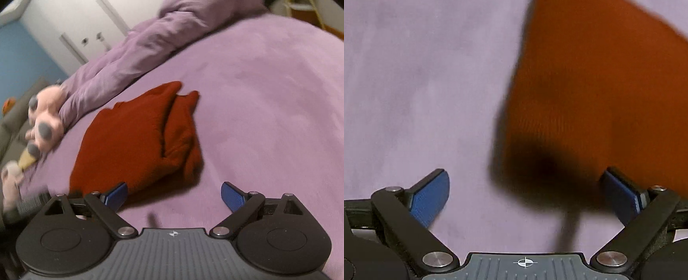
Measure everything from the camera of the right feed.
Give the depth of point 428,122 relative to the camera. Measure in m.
0.161 meters
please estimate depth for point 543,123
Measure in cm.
14.3 centimeters
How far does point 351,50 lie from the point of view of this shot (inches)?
6.8 inches
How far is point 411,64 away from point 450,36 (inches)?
1.7 inches
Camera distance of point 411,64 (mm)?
180 millimeters
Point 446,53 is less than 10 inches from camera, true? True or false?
True
